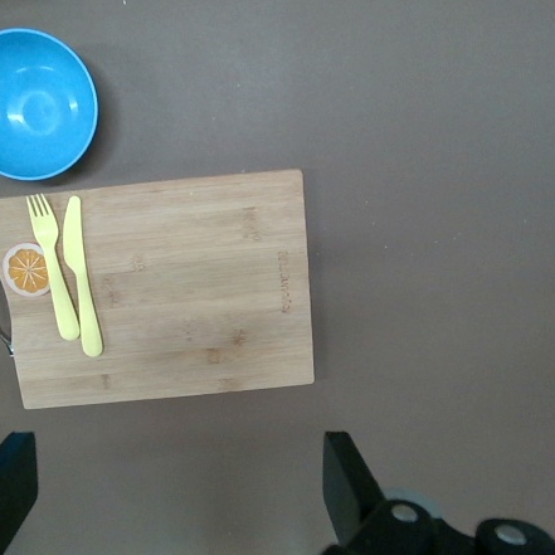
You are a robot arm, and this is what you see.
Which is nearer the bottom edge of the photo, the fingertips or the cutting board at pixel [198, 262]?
the fingertips
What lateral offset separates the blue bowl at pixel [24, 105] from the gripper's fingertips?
left: 177 mm
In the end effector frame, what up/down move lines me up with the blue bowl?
up: 186 mm
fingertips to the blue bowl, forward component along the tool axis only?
~337 mm
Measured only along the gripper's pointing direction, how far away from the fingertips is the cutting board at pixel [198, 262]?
~356 mm
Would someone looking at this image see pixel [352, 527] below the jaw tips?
yes
